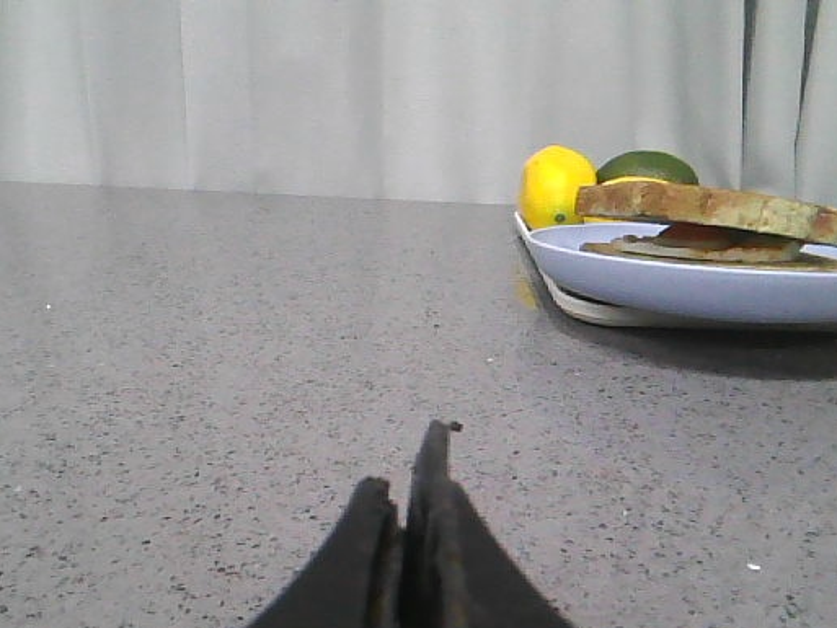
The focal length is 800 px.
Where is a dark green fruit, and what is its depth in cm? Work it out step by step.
Pixel: (645, 167)
Opposite edges: (601, 167), (690, 167)
Apparent span = 690 − 601 = 89 px
Actual span ≈ 7.0 cm
Distance = focal length × actual span ÷ apparent span = 800 × 7.0 ÷ 89 = 62.9 cm
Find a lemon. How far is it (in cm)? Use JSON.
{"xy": [558, 183], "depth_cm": 62.6}
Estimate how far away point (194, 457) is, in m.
0.311
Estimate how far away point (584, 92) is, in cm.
73.9
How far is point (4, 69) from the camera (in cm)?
73.0
